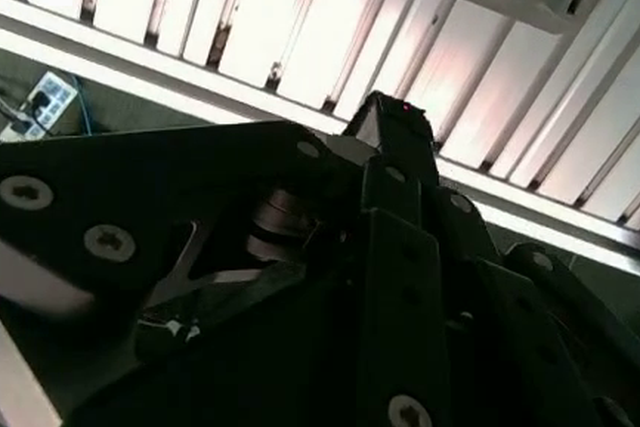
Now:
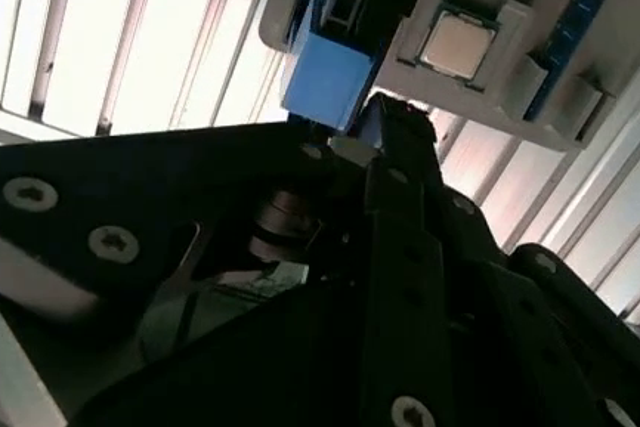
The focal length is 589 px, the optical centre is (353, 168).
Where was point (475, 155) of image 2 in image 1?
[464, 44]
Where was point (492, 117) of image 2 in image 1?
out of view
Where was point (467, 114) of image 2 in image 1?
out of view
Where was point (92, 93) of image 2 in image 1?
out of view
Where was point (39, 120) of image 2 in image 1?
[24, 0]
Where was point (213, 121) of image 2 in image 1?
[197, 1]
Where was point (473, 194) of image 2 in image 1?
[465, 82]
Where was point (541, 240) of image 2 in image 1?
[536, 134]
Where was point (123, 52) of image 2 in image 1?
out of view
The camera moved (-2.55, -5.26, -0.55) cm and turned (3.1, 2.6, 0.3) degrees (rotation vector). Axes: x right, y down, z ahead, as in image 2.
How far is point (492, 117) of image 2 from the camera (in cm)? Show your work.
Same point in image 1: out of view, so can't triangulate
Estimated depth ~ 35.7 cm
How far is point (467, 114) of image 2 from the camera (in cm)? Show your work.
Same point in image 1: out of view, so can't triangulate
Estimated depth ~ 35.6 cm
